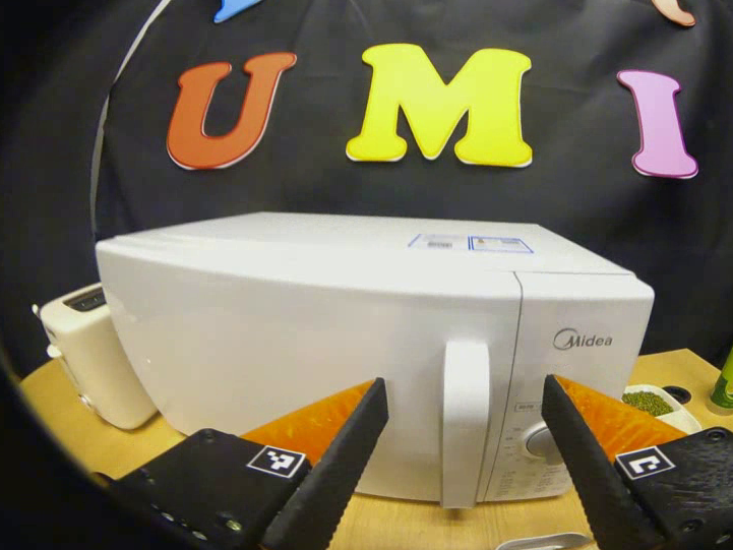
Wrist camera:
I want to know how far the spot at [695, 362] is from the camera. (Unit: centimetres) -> 31.7 cm.
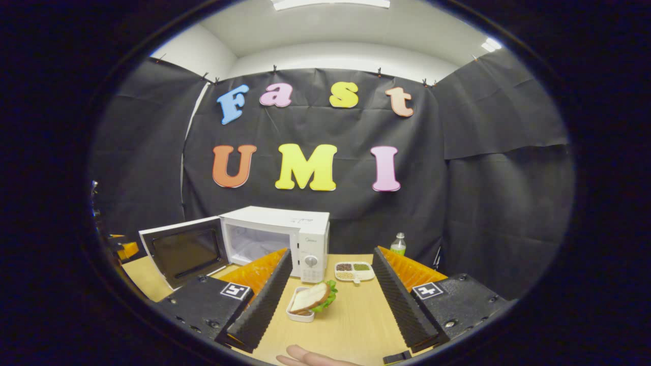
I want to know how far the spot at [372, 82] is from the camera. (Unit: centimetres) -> 96.2 cm.
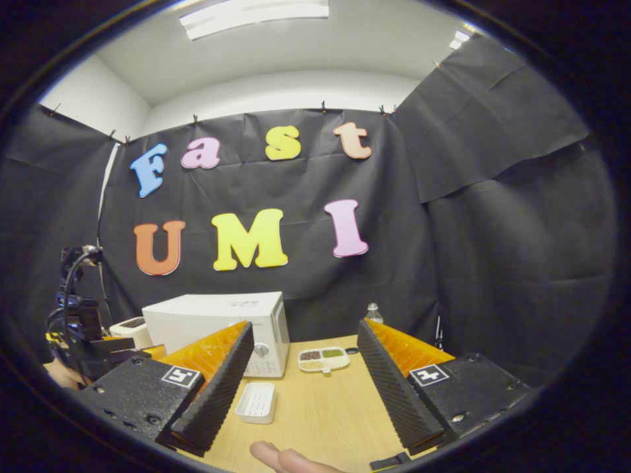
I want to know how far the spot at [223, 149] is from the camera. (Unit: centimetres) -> 103.3 cm.
